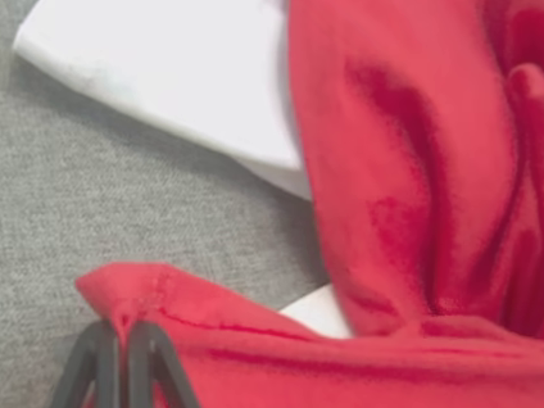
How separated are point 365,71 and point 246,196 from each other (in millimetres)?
39

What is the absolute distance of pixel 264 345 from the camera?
0.380 ft

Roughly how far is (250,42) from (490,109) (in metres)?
0.06

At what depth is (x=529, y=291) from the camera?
6.12 inches

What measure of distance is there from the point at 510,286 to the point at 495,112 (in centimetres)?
4.1

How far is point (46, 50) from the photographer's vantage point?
13.3cm

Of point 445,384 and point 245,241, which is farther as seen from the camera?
point 245,241

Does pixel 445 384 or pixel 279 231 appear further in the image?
pixel 279 231

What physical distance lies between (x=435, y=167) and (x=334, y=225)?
0.03 meters

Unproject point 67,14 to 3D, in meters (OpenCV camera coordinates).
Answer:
(-0.044, -0.041, 0.137)

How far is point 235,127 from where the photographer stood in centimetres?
15.0

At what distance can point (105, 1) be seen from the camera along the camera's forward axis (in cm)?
14.3

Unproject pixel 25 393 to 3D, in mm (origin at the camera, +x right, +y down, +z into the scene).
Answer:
(-47, 36, 111)

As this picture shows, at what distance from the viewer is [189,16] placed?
155 mm

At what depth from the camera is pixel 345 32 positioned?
16.0 cm

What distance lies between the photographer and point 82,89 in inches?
5.48

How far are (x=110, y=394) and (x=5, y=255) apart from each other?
2.21 inches

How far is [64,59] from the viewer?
0.442 ft

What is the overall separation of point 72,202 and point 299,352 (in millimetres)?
60

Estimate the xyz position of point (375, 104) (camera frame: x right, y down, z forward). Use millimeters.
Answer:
(22, -22, 155)
